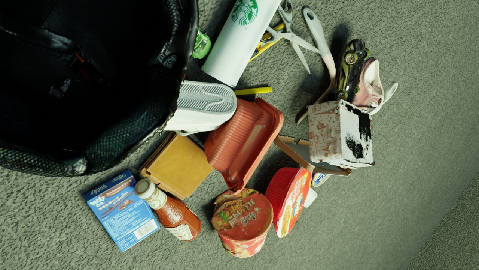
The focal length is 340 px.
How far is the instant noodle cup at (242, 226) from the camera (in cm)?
79.0
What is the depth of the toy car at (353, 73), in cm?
76.7
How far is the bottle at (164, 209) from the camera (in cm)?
66.4
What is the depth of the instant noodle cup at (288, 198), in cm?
85.5
